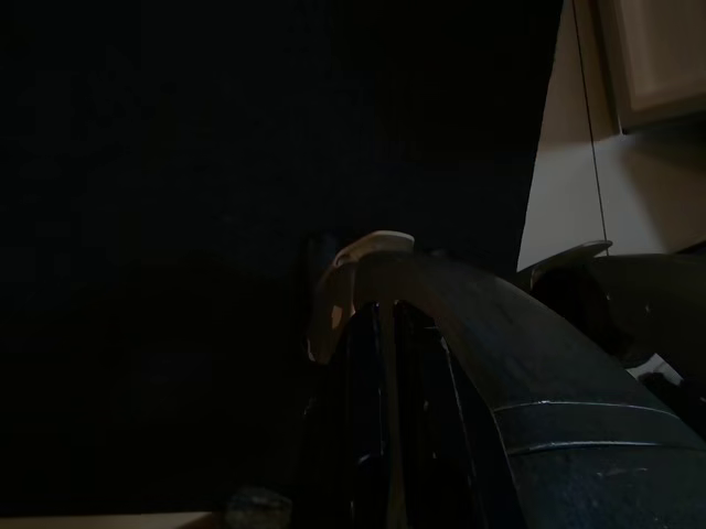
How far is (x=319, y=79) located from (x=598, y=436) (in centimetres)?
54.7

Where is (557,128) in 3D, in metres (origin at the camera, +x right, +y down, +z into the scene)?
(0.320, -0.215, 0.716)

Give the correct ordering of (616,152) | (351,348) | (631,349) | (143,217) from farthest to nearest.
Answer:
(616,152) > (143,217) > (631,349) > (351,348)

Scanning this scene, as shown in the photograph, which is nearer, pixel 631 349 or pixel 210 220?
pixel 631 349

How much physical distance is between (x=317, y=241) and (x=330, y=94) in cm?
19.0

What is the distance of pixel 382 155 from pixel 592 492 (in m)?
0.546

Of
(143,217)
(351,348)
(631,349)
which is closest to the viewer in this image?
(351,348)

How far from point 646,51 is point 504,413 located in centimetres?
81.0

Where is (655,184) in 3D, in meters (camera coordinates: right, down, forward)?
(0.532, -0.140, 0.799)

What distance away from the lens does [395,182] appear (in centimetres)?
61.5

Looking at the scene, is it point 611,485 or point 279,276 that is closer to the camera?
point 611,485

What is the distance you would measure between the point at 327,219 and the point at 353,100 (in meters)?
0.159

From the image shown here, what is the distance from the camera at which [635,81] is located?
712mm

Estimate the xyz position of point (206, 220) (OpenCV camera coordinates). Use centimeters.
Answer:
(-18.0, -5.0, 54.2)

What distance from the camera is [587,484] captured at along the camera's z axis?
94mm

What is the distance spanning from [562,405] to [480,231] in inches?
22.67

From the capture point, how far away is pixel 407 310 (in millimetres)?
101

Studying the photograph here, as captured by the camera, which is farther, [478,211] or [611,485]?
[478,211]

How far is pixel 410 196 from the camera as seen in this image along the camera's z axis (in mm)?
624

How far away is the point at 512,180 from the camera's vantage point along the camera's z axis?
68.9cm

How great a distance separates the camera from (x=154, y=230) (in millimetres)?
523

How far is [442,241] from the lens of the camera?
644 mm

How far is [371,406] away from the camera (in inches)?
2.94
